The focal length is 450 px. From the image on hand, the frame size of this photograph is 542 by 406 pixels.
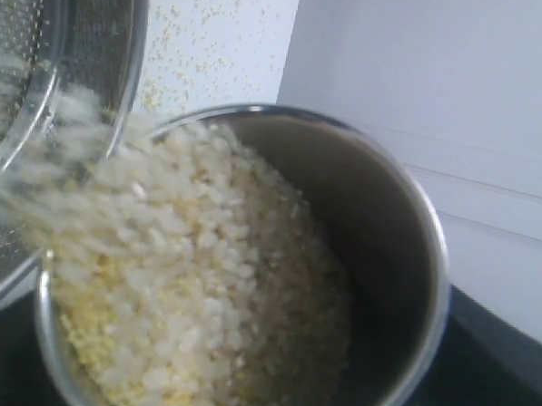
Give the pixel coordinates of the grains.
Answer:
[197, 281]

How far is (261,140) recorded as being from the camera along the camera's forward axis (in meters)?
0.098

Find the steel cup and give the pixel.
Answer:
(378, 254)

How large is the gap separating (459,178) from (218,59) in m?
0.694

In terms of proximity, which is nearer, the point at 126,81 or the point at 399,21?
the point at 126,81

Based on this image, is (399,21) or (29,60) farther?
(399,21)

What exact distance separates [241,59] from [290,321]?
0.318m

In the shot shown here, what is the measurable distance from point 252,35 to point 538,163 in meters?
0.674

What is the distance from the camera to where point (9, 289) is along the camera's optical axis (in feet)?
0.498

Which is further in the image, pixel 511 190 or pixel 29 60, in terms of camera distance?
pixel 511 190

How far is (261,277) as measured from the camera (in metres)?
0.092

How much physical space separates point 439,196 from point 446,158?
7.8cm

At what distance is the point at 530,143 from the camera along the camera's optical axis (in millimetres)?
823

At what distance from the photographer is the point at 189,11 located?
0.292 metres

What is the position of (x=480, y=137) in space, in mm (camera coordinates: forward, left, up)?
(860, -401, 126)

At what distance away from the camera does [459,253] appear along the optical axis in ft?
2.959

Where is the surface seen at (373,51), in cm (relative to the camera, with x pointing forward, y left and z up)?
(91.3, -21.2, 31.4)

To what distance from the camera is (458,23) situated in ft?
2.730

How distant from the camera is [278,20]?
0.420 metres
